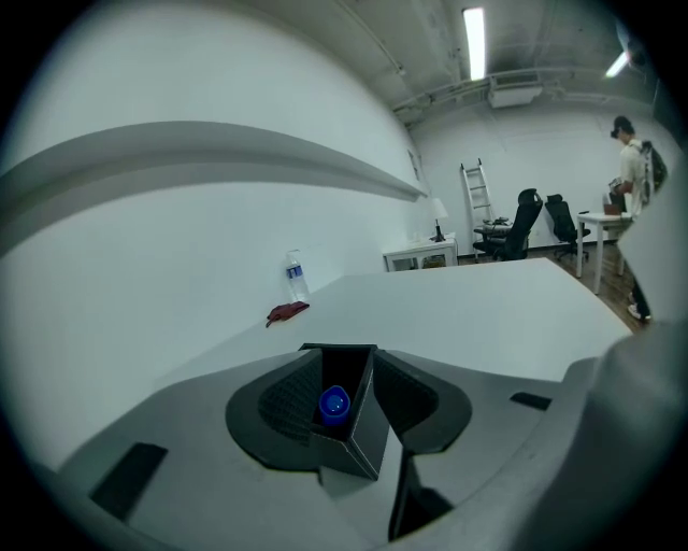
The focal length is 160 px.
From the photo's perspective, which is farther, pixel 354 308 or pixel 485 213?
pixel 485 213

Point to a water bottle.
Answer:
(295, 279)

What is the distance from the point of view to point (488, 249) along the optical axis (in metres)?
1.391

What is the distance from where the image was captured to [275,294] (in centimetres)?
61.6

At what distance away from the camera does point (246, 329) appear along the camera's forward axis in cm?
50.7

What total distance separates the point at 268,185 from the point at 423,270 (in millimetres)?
738

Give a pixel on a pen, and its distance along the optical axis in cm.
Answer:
(334, 404), 8.4 cm

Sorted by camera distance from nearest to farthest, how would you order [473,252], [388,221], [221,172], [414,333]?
[414,333] → [221,172] → [388,221] → [473,252]

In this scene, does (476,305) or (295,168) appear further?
(295,168)

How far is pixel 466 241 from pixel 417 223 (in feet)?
4.372

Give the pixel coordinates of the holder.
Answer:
(350, 424)

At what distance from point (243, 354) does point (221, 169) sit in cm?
61.8

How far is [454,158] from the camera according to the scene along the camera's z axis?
2.397 meters

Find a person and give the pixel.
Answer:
[634,172]

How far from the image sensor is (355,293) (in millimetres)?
614

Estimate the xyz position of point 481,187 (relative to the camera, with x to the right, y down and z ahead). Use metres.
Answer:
(2.480, -1.581, 2.261)

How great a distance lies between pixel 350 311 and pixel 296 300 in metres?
0.309

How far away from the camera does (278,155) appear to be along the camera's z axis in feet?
2.006

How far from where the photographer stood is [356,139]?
0.899 m

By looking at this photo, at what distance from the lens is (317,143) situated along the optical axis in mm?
618

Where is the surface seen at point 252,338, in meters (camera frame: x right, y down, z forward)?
(-0.288, 0.199, 0.440)
